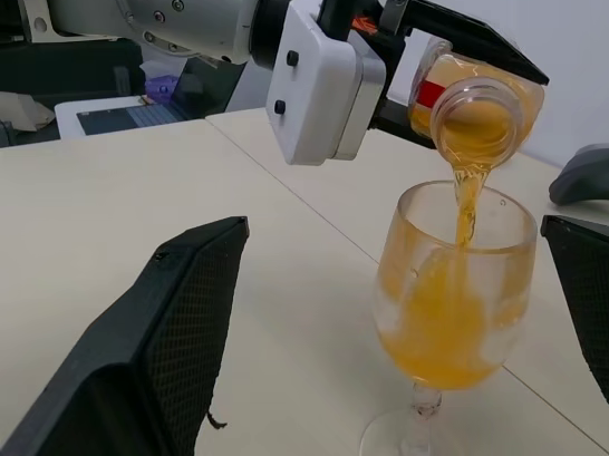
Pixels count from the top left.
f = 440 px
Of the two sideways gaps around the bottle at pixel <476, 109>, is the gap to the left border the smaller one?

no

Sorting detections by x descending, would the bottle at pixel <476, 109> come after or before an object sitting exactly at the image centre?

before

